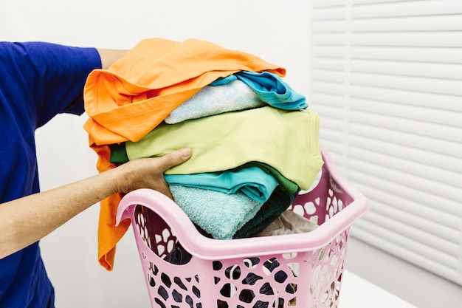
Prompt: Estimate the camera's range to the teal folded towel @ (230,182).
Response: 108.8 centimeters.

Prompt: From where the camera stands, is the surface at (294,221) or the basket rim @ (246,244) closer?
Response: The basket rim @ (246,244).

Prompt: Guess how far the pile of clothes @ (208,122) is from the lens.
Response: 112.9 centimeters.

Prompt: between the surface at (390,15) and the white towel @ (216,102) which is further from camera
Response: The surface at (390,15).

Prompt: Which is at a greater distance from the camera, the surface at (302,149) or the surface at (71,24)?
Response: The surface at (71,24).

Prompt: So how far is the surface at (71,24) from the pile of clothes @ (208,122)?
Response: 60.2 centimeters.

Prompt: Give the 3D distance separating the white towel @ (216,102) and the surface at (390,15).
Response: 63.4 centimeters.

